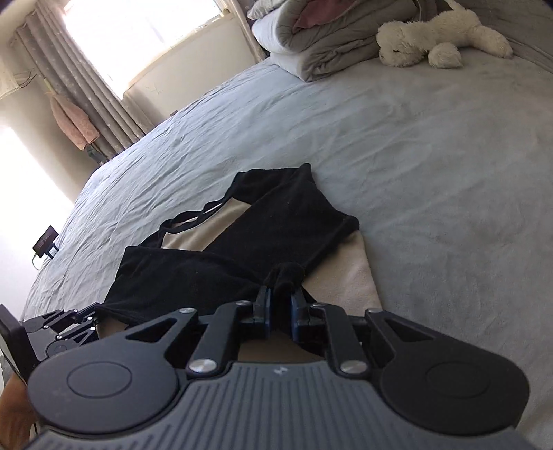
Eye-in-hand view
Operator: In this picture, how far from the camera is point column 157, row 173? Roughly is fine.
Robot: around 676mm
Operator: Could you check if point column 348, row 252 is closer to the camera than 150mm?
Robot: no
Operator: Does the gap between the lens and point column 262, row 193 exceed 200mm?
Robot: yes
Operator: Point column 299, row 405 is how far from point column 262, row 193? Roughly is fine.
Robot: around 318mm
Operator: Let me know the depth of point column 194, row 251. Roughly is fine.
Robot: around 319mm
Operator: Need to know how much deeper point column 349, row 99 is than point column 299, row 405. Roughly is fine.
Robot: around 385mm
